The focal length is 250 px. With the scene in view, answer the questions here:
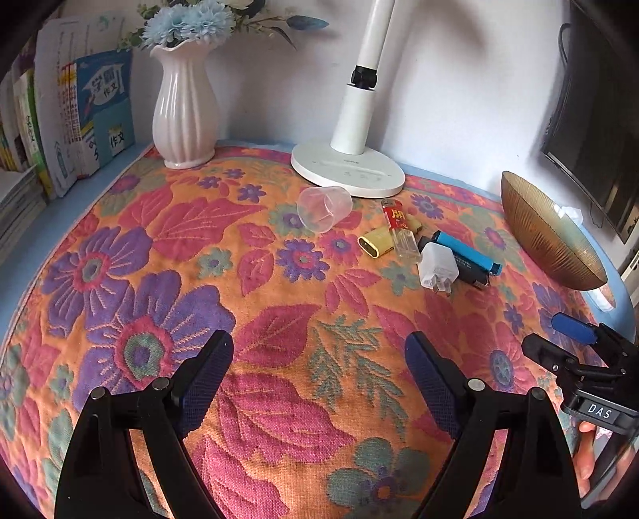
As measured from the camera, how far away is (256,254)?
0.598 ft

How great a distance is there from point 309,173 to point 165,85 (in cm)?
21.3

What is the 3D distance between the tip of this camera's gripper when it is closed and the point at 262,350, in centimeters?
3.3

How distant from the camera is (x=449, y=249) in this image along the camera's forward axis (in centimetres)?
18.7

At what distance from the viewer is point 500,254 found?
0.250 m

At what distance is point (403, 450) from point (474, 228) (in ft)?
0.941

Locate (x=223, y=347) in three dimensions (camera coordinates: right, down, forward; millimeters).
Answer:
(-40, 35, 97)

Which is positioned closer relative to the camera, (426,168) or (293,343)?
(293,343)

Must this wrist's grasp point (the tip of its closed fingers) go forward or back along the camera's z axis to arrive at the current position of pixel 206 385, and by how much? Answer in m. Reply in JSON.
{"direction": "back", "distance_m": 0.052}

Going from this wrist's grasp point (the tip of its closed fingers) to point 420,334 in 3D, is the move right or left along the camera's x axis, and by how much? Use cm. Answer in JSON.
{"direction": "right", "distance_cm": 4.8}

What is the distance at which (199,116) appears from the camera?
225mm

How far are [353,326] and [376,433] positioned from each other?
0.229ft

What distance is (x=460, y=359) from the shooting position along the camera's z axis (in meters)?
0.144

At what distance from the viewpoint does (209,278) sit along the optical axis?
15.9 cm

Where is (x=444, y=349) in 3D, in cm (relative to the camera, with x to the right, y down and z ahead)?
(9.0, 5.8, 14.9)

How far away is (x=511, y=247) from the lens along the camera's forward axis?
269mm

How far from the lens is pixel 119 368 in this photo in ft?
0.320

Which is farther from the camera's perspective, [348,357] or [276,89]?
[276,89]

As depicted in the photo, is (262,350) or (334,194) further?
(334,194)

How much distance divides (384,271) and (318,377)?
103 mm

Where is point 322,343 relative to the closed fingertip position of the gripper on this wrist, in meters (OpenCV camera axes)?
(0.003, 0.011, 0.011)

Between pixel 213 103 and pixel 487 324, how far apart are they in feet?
1.245

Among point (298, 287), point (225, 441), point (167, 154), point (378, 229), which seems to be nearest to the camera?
point (225, 441)

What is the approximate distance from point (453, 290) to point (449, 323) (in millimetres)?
39

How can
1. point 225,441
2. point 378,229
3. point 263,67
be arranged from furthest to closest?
point 263,67
point 378,229
point 225,441

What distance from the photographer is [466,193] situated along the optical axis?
1.134 ft

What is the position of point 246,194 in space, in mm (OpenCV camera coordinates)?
(-71, -73, 233)
